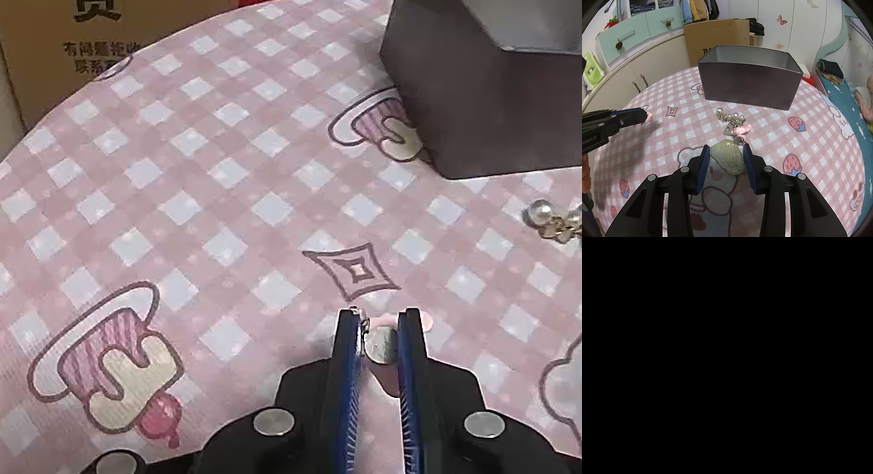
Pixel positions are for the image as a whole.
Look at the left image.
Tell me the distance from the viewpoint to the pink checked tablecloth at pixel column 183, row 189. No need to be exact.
19 cm
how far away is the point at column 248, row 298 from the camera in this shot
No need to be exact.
17 cm
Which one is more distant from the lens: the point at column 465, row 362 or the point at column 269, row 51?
the point at column 269, row 51
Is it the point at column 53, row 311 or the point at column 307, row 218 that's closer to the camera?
the point at column 53, row 311
